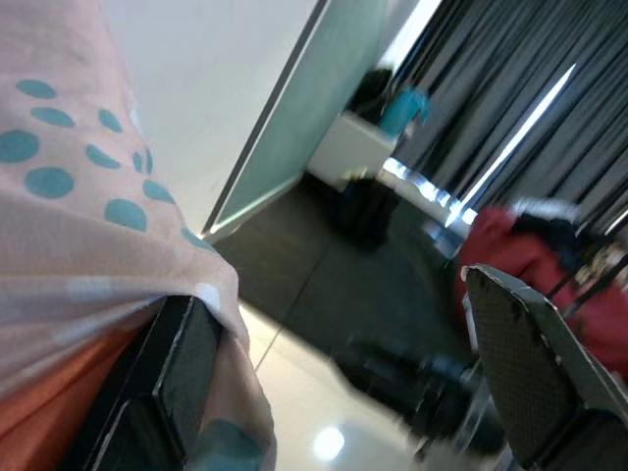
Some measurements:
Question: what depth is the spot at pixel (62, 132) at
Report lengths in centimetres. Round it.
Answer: 12 cm.

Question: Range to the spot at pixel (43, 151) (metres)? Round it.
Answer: 0.11 m.

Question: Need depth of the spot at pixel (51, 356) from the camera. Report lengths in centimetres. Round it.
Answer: 7 cm.

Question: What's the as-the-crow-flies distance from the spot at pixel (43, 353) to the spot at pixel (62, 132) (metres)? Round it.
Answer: 0.07 m.

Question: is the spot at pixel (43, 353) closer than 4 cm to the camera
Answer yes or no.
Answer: No.

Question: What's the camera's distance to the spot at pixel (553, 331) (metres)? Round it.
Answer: 0.08 m.

